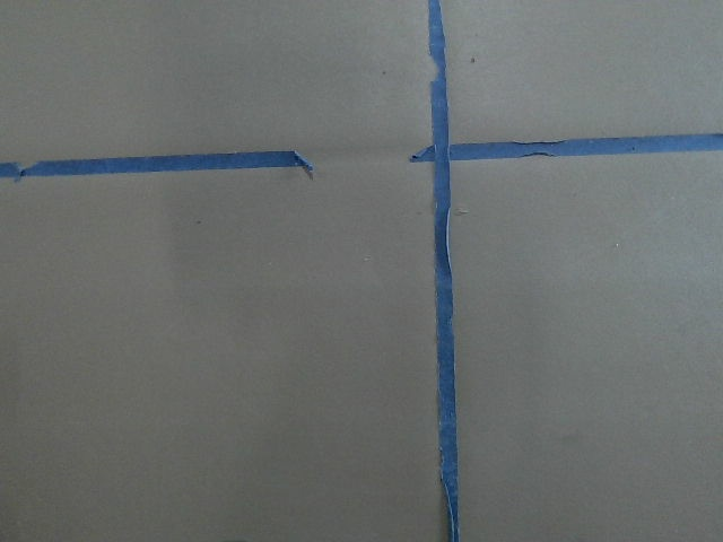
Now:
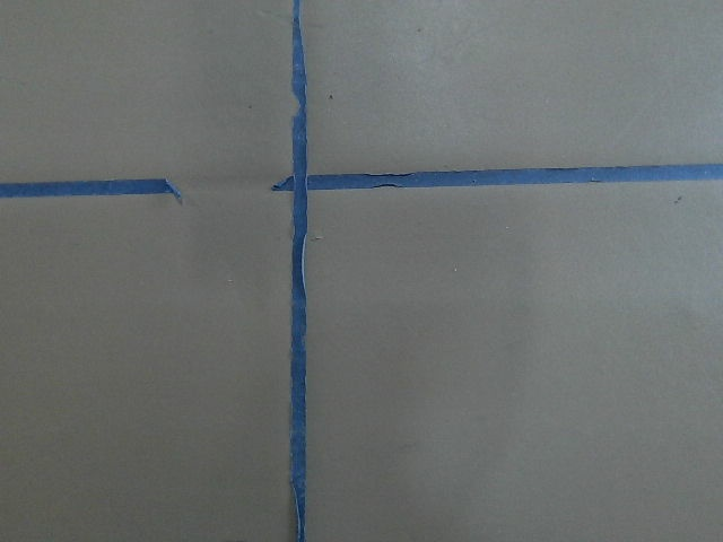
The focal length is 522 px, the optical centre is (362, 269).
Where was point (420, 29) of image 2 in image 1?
out of view
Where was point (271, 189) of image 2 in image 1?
[410, 160]
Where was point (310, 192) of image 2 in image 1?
[452, 163]
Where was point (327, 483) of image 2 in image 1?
[481, 480]
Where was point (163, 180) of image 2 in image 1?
[291, 151]
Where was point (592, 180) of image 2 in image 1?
out of view
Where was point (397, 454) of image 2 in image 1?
[558, 447]
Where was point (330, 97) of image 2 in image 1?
[472, 61]
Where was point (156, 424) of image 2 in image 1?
[290, 415]
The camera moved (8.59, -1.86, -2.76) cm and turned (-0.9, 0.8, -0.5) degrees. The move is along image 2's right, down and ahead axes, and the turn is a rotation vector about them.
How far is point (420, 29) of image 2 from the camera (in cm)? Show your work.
In image 1: out of view, so can't triangulate
Depth: about 34.9 cm
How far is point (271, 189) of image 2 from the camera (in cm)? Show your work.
In image 1: (410, 160)
Lens distortion: small
Without the rotation = (410, 160) rotated by (0.9, -0.8, 0.5) degrees = (404, 152)
Parallax in x = 404 - 271 = 133 px
Pixels from centre = 404 - 362 = 42 px
Depth = (focal length * move right - pixels from centre * move ahead) / parallax = (522 * 8.59 - 42 * (-2.76)) / 133 = (4483.98 - (-115.92)) / 133 = 4599.9 / 133 = 34.6 cm
